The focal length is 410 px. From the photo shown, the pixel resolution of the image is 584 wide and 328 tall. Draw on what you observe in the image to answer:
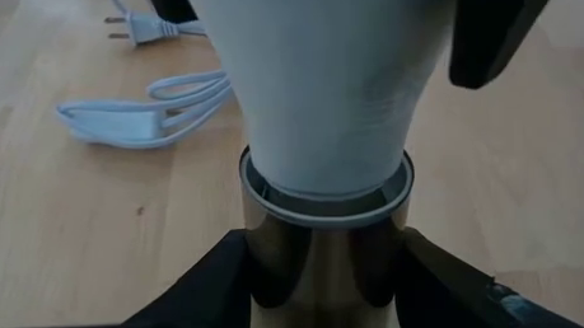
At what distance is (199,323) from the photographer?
6.0cm

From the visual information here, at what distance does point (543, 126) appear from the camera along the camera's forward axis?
9.76 inches

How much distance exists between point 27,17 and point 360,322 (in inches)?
15.79

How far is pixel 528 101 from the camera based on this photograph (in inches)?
10.22

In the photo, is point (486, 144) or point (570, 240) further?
point (486, 144)

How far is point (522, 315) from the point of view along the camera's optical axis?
62 mm

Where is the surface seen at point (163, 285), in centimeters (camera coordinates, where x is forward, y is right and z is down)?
(20.9, -6.6, 6.3)

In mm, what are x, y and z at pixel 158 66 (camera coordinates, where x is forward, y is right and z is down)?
(307, -100, -72)

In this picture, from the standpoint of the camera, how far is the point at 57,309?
8.10 inches

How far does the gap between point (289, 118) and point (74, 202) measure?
8.71 inches

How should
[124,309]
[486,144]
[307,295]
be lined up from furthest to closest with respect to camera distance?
[486,144] > [124,309] > [307,295]

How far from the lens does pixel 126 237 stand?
0.226m

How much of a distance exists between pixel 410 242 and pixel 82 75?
0.970 feet

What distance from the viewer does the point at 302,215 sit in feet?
0.251

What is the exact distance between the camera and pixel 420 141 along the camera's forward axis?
9.78 inches

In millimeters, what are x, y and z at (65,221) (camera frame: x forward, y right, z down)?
(236, -132, 34)

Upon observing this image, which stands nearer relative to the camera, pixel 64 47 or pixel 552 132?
pixel 552 132

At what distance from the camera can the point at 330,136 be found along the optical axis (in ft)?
0.221

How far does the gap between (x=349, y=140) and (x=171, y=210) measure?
187mm

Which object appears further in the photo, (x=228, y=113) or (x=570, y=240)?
(x=228, y=113)

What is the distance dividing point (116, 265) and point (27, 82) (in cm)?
18.4

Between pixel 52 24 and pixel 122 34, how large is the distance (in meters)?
0.074

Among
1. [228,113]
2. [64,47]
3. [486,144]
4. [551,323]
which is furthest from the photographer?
[64,47]
